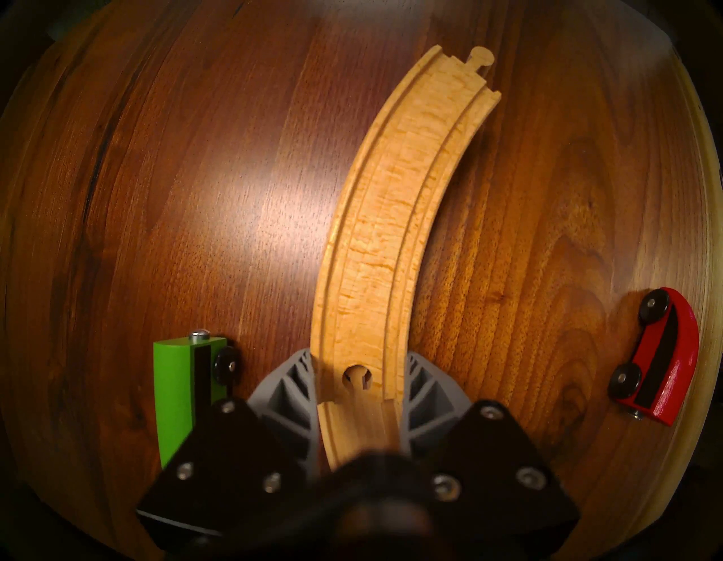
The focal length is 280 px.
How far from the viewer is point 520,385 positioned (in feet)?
0.42

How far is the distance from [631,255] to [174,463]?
21.4cm

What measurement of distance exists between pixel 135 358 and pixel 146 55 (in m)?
0.24

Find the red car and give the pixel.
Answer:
(661, 360)

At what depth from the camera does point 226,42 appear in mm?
163

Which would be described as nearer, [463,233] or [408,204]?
[408,204]

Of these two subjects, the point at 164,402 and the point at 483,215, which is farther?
the point at 483,215

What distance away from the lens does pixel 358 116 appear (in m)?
0.15

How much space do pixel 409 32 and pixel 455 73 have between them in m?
0.08

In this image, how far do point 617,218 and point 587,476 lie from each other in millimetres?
145

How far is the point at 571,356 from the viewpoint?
0.13 metres

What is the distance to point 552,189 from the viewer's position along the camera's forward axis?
0.13m

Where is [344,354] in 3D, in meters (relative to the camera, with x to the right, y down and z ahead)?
(-0.007, 0.030, 0.114)

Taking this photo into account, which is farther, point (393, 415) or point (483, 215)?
point (483, 215)

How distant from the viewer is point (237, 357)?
14.2cm

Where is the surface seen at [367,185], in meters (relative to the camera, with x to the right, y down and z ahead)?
(0.003, -0.039, 0.111)

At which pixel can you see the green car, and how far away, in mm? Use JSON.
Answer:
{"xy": [175, 395], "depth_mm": 109}

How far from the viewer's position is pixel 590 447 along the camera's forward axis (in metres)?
0.12

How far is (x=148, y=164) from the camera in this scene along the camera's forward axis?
161mm
